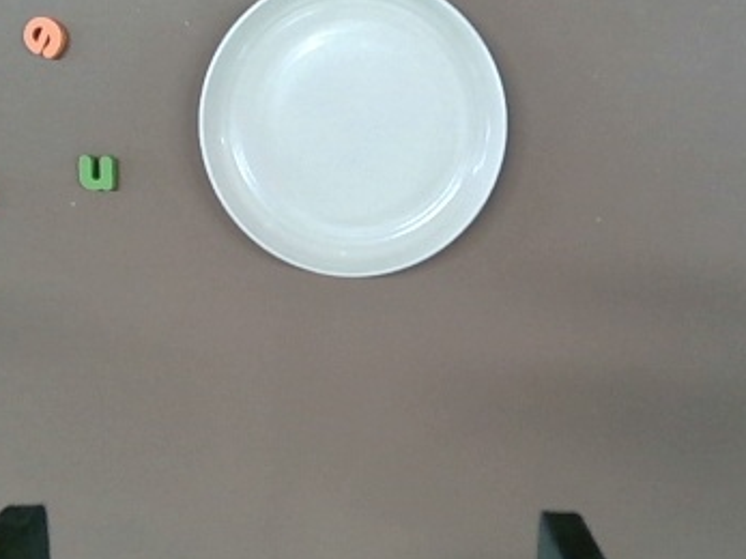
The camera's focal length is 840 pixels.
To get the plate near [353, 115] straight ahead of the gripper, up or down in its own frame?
up
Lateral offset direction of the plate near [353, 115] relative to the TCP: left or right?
right
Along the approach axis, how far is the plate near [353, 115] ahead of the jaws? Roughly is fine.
40 centimetres
